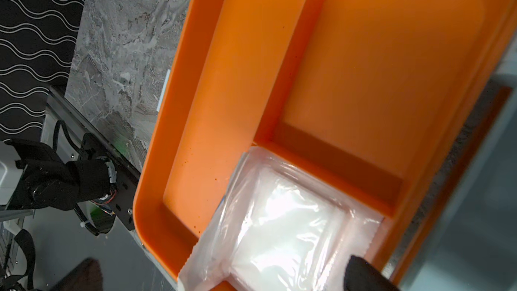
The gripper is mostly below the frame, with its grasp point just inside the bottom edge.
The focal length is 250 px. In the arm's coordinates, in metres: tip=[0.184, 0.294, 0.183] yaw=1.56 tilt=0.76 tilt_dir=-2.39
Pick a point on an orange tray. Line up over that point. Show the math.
Orange tray: at (350, 27)
Going straight down, the gripper lands at: (289, 226)
Error right in the image ≈ 0.037 m
Error up in the image ≈ 0.105 m
Image right, in the arm's axes = (cos(yaw), sin(yaw)) = (cos(1.56), sin(1.56)) = (0.011, 1.000)
Image up, in the arm's axes = (-sin(yaw), cos(yaw)) = (-1.000, 0.011)
Move = error right × image right + error up × image up = 0.037 × (0.011, 1.000) + 0.105 × (-1.000, 0.011) = (-0.105, 0.038) m
Target = tip + move = (0.184, 0.294) + (-0.105, 0.038) = (0.079, 0.332) m
Length of the move = √((-0.105)² + 0.038²) = 0.112 m
Lined up before the move (within 0.02 m)? 0.112 ≥ 0.02, so no
